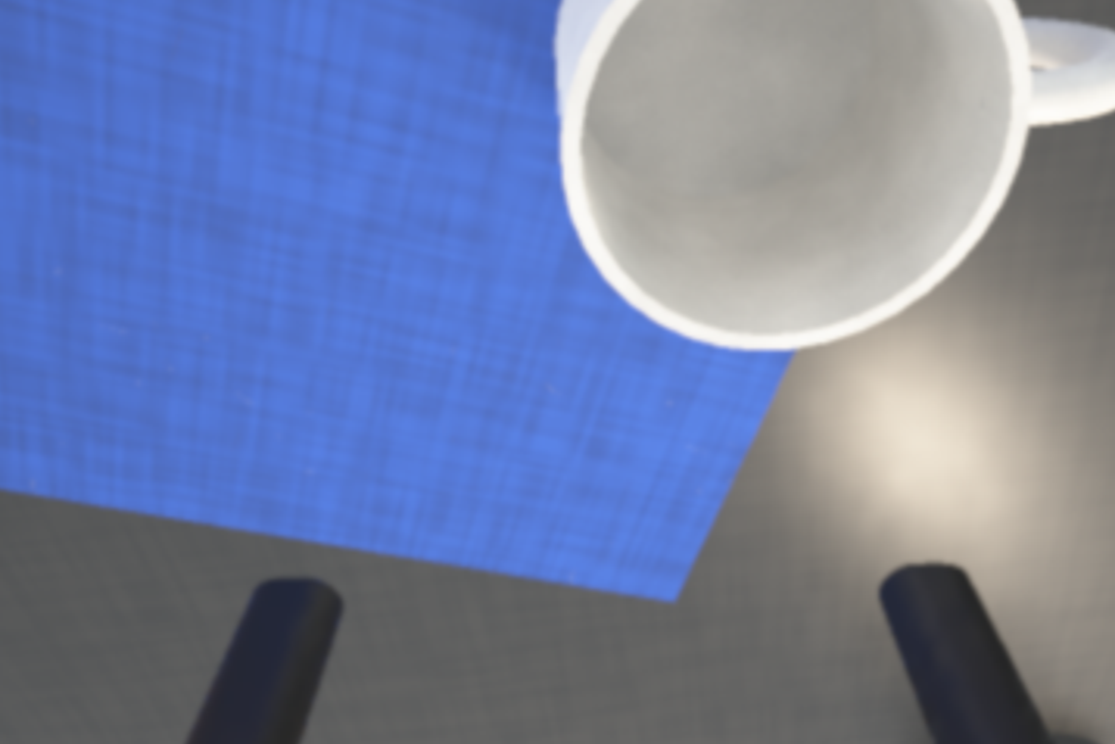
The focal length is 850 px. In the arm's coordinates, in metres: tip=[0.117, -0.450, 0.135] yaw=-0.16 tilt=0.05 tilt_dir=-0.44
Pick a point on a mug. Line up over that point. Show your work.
Mug: at (798, 101)
Where the gripper would land: (578, 226)
Offset right in the image ~ 0.057 m
Offset up in the image ~ 0.034 m
Image right, in the arm's axes = (cos(yaw), sin(yaw)) = (cos(-0.16), sin(-0.16)) = (0.987, -0.159)
Image up, in the arm's axes = (-sin(yaw), cos(yaw)) = (0.159, 0.987)
Move = offset right * image right + offset up * image up = 0.057 * (0.987, -0.159) + 0.034 * (0.159, 0.987) = (0.062, 0.024) m
Goal = tip + move = (0.117, -0.450) + (0.062, 0.024) = (0.179, -0.426) m
Distance to move = sqrt(0.062**2 + 0.024**2) = 0.066 m
Lined up before moving (within 0.02 m)? 0.066 >= 0.02, so no
